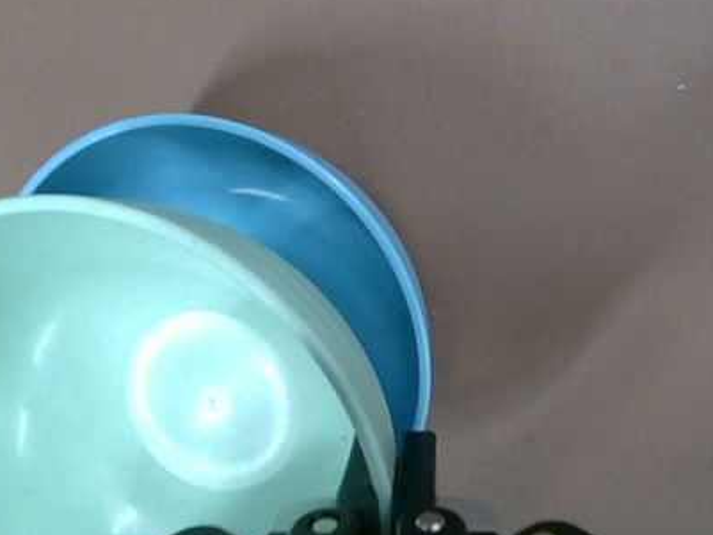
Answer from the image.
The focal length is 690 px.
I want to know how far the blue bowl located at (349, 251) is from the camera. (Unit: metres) Around 0.217 m
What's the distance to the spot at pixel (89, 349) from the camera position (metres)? Around 0.195 m
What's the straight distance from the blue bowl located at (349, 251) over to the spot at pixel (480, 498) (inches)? Around 3.9 in
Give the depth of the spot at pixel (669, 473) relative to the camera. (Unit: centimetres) Around 22.2 cm
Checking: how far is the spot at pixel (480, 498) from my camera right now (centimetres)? Around 24.0 cm
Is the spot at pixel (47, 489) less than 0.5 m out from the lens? Yes
